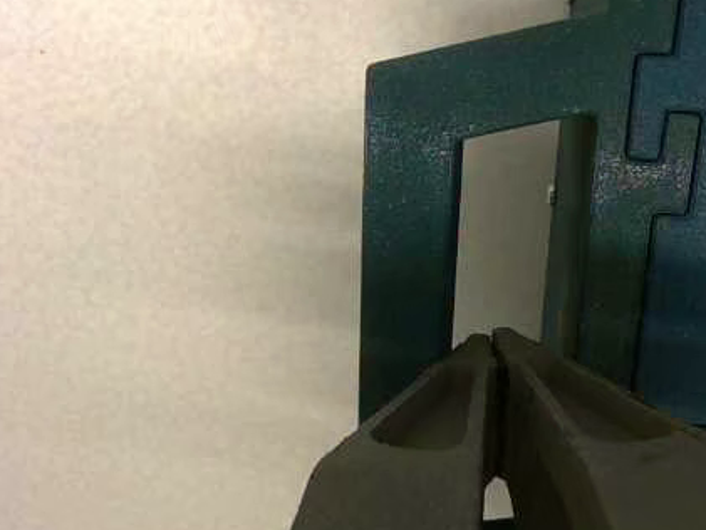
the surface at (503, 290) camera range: 7.9 inches
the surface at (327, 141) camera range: 7.7 inches
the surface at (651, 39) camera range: 4.2 inches
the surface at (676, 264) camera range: 4.5 inches
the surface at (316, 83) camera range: 7.5 inches
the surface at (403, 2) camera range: 7.1 inches
